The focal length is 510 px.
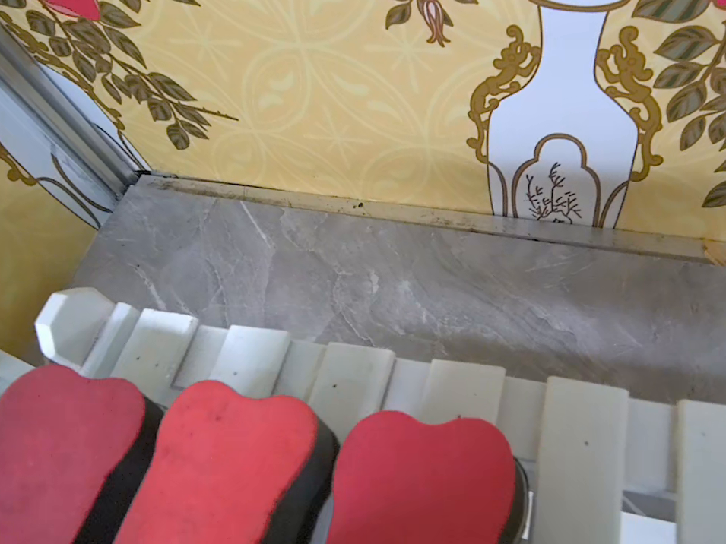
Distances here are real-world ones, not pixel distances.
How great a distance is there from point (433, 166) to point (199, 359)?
0.379 metres

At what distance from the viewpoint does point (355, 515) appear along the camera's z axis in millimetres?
95

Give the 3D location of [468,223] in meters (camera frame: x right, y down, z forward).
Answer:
(0.109, -0.044, 0.510)

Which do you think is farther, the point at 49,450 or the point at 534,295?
the point at 534,295

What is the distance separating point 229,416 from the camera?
117 mm

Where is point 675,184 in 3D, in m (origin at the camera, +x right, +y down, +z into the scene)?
(0.264, -0.069, 0.408)

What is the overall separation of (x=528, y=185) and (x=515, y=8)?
6.13 inches

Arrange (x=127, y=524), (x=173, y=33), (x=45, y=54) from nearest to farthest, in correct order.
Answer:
(x=127, y=524), (x=173, y=33), (x=45, y=54)

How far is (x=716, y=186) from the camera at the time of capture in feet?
1.293

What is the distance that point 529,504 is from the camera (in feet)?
0.348

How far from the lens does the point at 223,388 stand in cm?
12.3

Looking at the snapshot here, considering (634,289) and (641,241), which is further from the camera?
(641,241)

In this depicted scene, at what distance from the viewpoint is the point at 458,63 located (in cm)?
40.4

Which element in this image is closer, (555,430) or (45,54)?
(555,430)

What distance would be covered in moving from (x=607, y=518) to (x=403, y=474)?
46 mm

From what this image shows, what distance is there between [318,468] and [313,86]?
1.347 feet

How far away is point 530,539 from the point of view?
0.336 feet

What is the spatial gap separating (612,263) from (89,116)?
571mm

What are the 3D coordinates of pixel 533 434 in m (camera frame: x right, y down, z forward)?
(0.041, 0.036, 0.115)

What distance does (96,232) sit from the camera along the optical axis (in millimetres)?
669

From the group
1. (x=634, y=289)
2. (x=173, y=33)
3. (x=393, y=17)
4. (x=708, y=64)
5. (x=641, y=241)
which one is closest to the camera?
(x=708, y=64)

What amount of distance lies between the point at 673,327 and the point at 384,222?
285 millimetres

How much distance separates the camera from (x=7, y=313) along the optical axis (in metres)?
0.587
